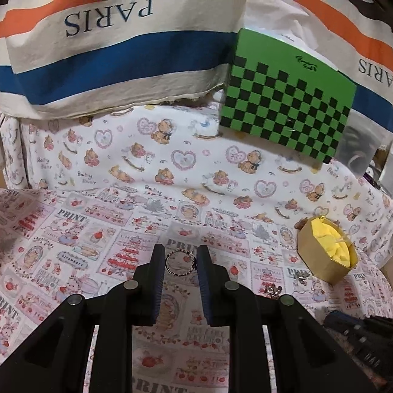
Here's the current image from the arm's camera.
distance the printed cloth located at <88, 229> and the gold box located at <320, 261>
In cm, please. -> Around 32.8 cm
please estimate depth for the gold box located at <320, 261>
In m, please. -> Around 0.216 m
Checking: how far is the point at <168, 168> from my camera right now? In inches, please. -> Around 10.8 in
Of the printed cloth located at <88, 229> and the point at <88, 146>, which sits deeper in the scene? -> The point at <88, 146>
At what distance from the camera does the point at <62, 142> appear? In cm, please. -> Around 26.5 cm
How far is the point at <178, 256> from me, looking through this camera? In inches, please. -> Around 8.2 in
